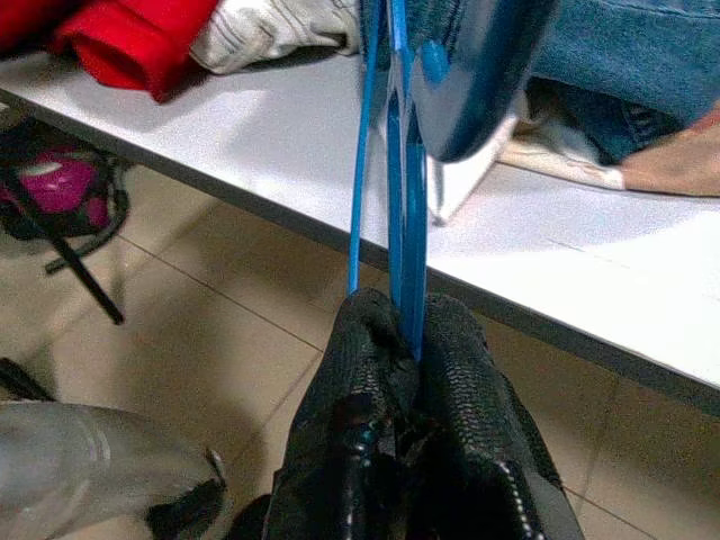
Estimate the real-world distance between point (540, 198) and point (66, 447). In mm, please. Answer in a sentence.
I'd say 380 millimeters.
What's the depth of point (114, 131) in this frame (mm)? Tell me briefly.
About 268 millimeters from the camera.
Let me know whether point (343, 115) is farther from the camera than 500 millimeters. True or false?
False
How far do you reckon point (114, 131) is from point (208, 92) (mm)? Tell me briefly.
Looks like 61 millimeters.
